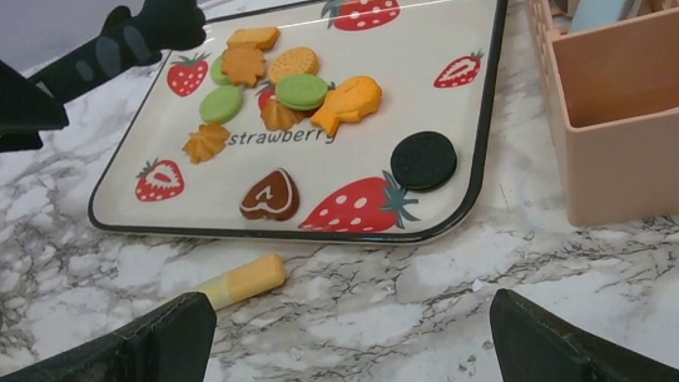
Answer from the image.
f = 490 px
Prompt: If the picture were mirrored horizontally, on which side of the green cookie seen at [221, 104] would the black cookie seen at [425, 158] show up, right or left?
Response: left

Prompt: After a horizontal flip of the picture, would the green cookie seen at [221, 104] sit further to the right or left than the black cookie seen at [425, 158]?
Response: right

